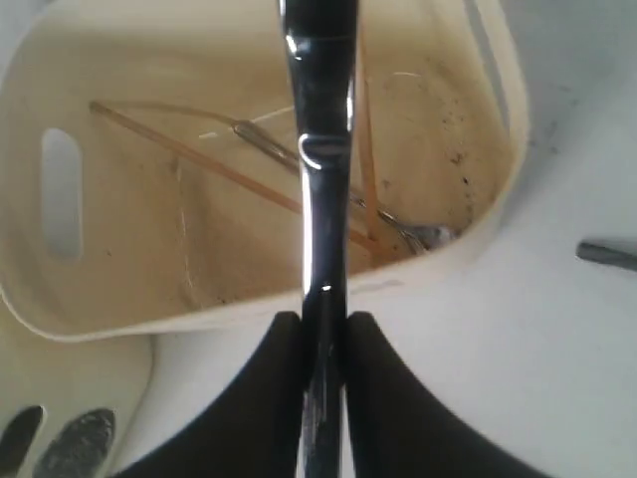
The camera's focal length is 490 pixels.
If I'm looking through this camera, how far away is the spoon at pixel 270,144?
around 14.7 inches
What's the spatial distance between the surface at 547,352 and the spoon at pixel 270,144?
around 9.1 inches
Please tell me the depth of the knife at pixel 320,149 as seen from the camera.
around 3.5 inches
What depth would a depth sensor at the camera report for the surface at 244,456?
around 2.5 inches
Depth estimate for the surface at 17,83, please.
around 10.5 inches
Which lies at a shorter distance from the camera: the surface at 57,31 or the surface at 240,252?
the surface at 57,31
